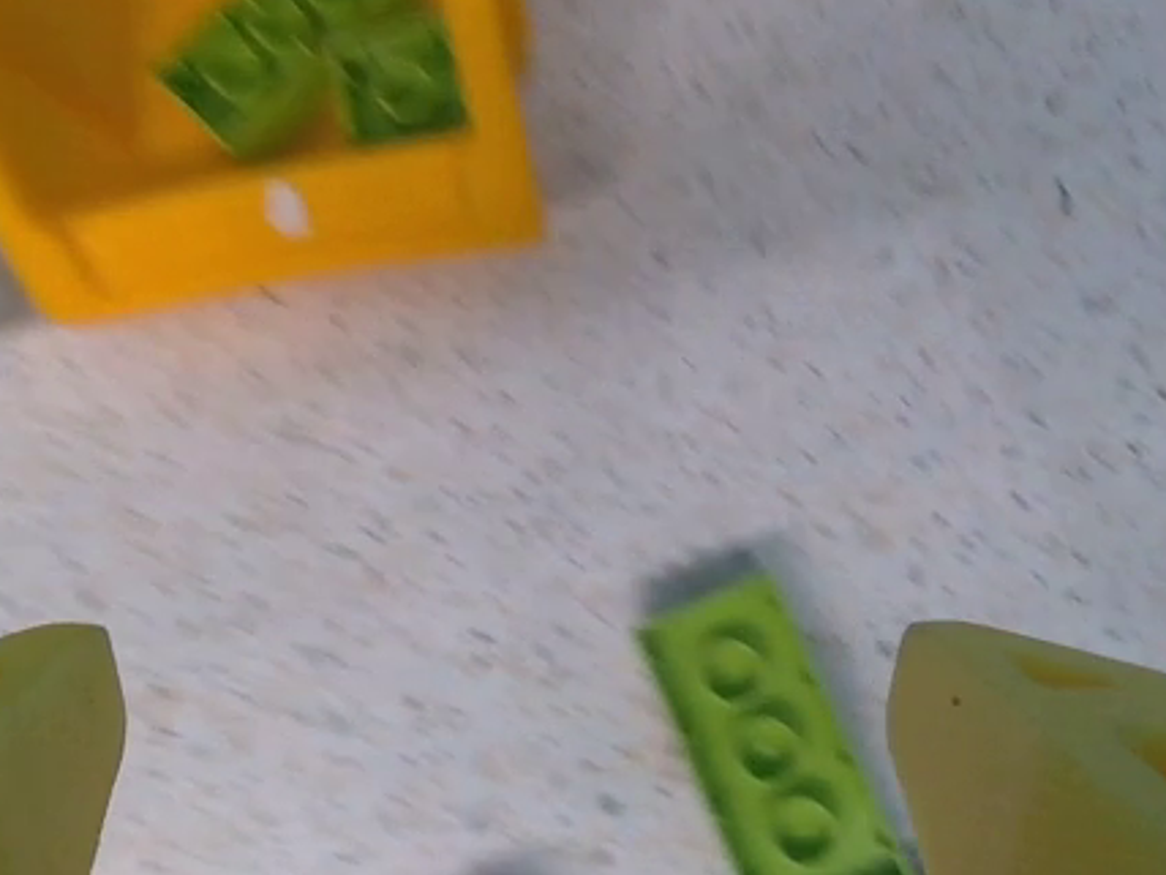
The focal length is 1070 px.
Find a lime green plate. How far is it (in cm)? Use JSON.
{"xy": [788, 759], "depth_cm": 21.4}
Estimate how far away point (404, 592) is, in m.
0.246
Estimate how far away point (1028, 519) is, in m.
0.226
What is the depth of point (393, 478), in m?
0.254
